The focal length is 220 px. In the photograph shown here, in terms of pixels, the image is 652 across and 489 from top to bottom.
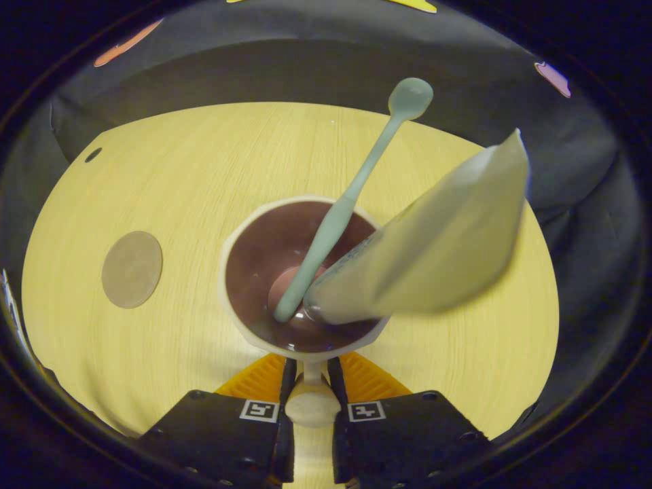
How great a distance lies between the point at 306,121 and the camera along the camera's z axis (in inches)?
12.25

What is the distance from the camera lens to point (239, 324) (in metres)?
0.08

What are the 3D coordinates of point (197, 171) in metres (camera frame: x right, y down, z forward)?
(-0.166, -0.110, 0.234)

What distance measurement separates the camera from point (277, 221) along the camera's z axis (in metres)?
0.11

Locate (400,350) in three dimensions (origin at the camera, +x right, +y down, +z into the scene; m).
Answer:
(0.070, 0.110, 0.170)

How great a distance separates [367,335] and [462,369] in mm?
193

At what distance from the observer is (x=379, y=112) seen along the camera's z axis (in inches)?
14.24

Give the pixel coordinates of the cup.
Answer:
(257, 263)

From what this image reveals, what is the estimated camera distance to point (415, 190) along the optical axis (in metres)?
0.27

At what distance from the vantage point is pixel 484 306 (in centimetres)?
19.8

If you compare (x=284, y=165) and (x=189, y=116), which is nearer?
(x=284, y=165)

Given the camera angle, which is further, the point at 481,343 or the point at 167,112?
the point at 167,112

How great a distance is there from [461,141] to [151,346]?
65.6 centimetres

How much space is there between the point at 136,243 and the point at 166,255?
5.5cm

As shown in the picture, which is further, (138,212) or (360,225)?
(138,212)

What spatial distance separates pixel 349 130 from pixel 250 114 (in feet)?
0.60

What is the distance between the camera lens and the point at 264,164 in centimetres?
24.8

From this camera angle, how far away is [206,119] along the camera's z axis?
0.30m
